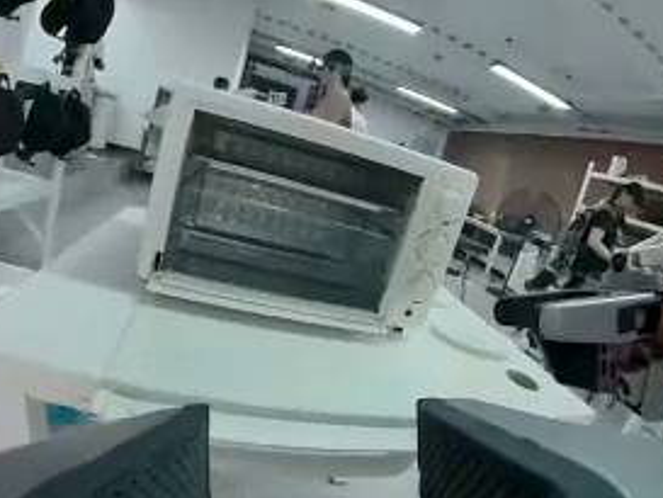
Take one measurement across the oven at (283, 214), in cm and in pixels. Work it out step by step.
Actual size ≈ 41.4 cm
Edges: (152, 184), (450, 252)
Size in the image = √((450 - 152)² + (252 - 184)²) = 306 px
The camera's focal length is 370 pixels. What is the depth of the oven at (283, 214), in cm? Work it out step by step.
Depth = focal length × actual size / size in the image = 370 × 41.4 / 306 = 50.1 cm
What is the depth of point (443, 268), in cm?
52.2
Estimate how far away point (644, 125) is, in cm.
343.5
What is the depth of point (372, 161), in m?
0.469
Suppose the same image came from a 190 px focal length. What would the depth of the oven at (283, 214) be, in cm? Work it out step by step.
Depth = focal length × actual size / size in the image = 190 × 41.4 / 306 = 25.7 cm
